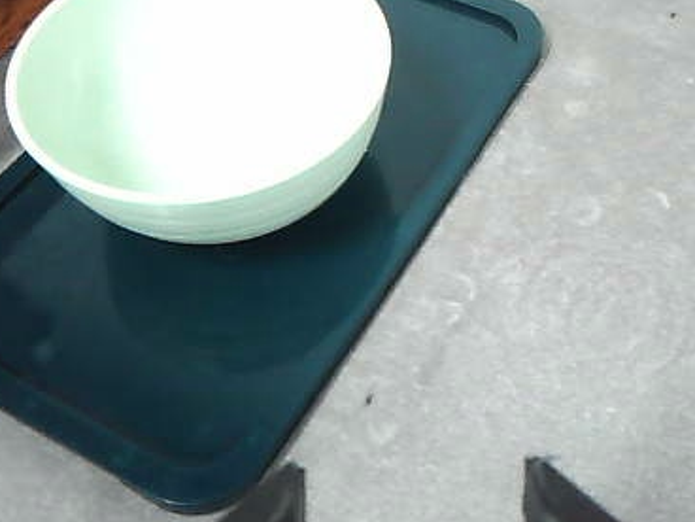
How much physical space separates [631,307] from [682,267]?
2.8 centimetres

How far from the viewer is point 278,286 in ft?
1.052

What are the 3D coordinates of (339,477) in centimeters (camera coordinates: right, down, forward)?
(-0.3, 7.2, 28.1)

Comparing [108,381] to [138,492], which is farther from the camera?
[108,381]

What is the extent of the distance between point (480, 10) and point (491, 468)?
0.218 meters

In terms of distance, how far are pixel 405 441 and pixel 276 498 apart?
18.1 cm

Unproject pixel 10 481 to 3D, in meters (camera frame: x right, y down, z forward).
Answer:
(-0.110, 0.072, 0.289)

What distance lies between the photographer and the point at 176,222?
0.284 metres

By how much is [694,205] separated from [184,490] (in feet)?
0.721

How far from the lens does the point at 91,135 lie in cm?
33.2

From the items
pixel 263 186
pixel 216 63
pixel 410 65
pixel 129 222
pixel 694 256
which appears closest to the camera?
pixel 263 186

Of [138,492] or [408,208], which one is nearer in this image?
[138,492]

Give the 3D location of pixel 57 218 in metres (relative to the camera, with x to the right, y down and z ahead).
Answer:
(-0.113, -0.017, 0.347)

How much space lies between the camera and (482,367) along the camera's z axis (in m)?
0.299

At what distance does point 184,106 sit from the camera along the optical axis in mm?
356

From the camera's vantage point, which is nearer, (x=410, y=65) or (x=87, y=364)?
(x=87, y=364)

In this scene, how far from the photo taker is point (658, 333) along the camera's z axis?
0.301 meters

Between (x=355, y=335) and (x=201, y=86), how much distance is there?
12.6cm

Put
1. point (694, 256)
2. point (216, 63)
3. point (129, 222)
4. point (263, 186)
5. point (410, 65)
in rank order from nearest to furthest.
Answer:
point (263, 186), point (129, 222), point (694, 256), point (216, 63), point (410, 65)

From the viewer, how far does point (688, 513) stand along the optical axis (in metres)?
0.264

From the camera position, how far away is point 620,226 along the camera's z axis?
329mm

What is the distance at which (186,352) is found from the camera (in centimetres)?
30.7

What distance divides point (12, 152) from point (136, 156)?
67 mm
